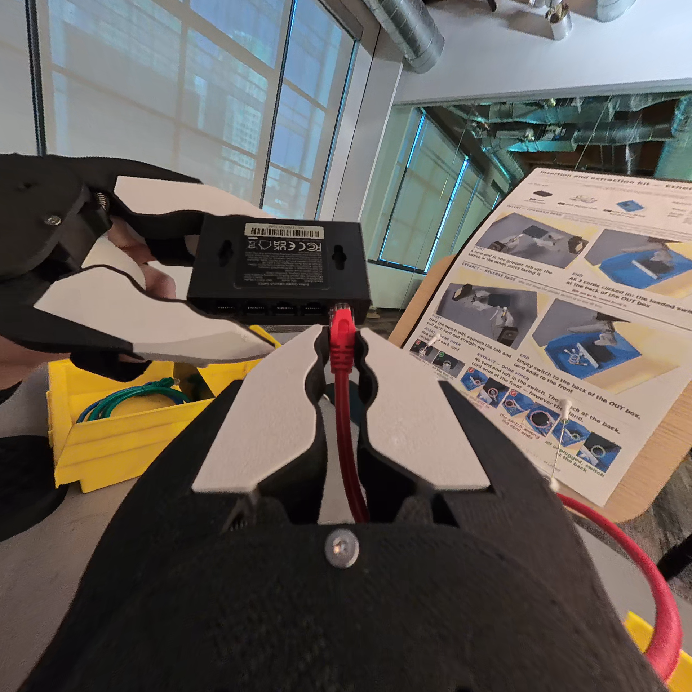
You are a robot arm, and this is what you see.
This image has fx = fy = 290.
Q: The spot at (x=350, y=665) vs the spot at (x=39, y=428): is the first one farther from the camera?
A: no
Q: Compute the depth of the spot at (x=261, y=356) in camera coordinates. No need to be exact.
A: 14 centimetres
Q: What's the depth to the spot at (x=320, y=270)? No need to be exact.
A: 14 centimetres
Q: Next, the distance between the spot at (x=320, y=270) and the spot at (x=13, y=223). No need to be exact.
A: 13 centimetres
